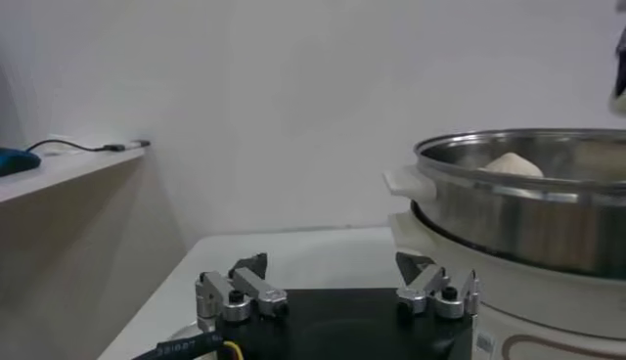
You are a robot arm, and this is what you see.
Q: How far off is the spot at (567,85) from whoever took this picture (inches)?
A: 23.8 in
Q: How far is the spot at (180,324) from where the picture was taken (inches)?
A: 17.1 in
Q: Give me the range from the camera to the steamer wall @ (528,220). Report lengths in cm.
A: 24.3 cm
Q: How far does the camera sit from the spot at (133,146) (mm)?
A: 635 mm
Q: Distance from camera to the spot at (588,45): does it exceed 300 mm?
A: yes
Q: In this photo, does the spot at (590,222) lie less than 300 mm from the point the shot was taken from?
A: yes
